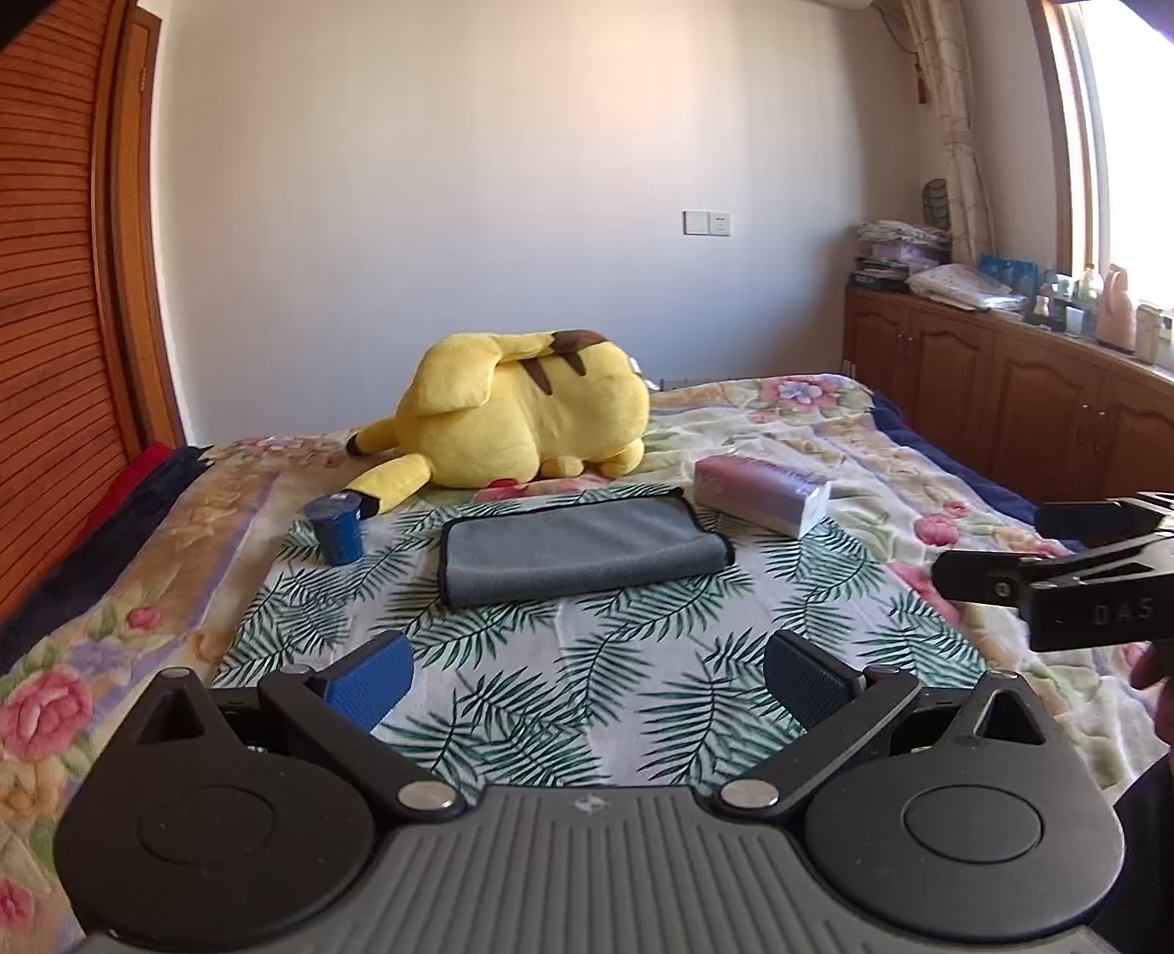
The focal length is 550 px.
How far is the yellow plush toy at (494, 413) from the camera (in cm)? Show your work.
Physical size: about 20.9 cm
Edge pixels: (482, 334), (504, 479)
Size in the image = sqrt((504 - 482)^2 + (479 - 334)^2) = 147 px
Depth = focal length * physical size / size in the image = 550 * 20.9 / 147 = 78.2 cm
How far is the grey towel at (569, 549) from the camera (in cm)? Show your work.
Physical size: about 27.7 cm
Edge pixels: (439, 567), (706, 531)
Size in the image = sqrt((706 - 439)^2 + (567 - 531)^2) = 269 px
Depth = focal length * physical size / size in the image = 550 * 27.7 / 269 = 56.6 cm
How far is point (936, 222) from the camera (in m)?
1.551
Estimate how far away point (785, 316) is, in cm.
177.1
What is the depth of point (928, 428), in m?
1.464
